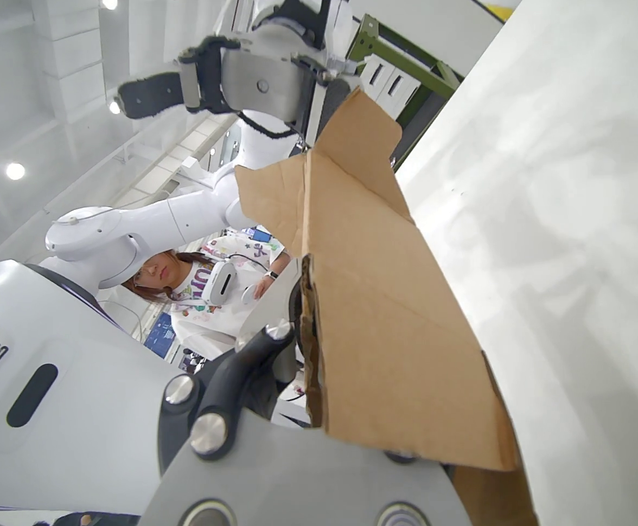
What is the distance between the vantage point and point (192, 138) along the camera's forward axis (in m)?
5.765

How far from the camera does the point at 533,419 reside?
17.4 cm

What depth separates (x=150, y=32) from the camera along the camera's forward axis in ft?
12.738

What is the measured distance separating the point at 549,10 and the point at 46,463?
2.561ft

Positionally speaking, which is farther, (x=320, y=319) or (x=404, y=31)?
(x=404, y=31)

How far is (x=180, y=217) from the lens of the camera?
1.514 feet

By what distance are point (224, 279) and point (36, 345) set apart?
0.586 m

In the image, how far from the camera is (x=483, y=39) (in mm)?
969

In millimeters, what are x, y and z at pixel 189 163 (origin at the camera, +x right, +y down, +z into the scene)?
(-2856, -2174, 5478)

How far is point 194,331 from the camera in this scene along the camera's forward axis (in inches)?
33.42

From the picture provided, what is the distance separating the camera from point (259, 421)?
62 mm

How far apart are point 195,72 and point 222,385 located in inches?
6.96

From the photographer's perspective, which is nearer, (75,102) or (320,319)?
(320,319)

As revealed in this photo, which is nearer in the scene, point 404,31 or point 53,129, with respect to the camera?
point 404,31

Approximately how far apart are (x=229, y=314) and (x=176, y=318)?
17.8cm

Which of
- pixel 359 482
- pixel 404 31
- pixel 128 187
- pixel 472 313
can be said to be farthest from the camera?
pixel 128 187

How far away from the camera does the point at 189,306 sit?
0.849 metres

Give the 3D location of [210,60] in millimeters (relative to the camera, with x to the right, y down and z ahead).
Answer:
(-69, -128, 153)

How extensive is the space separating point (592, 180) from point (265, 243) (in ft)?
2.960

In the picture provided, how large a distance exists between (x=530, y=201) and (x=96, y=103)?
584.5 centimetres

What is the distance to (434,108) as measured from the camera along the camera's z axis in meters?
0.804

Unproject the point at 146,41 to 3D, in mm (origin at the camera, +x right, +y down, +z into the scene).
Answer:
(-2902, -3721, 3910)

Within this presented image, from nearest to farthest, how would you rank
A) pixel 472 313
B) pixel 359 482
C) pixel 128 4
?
1. pixel 359 482
2. pixel 472 313
3. pixel 128 4
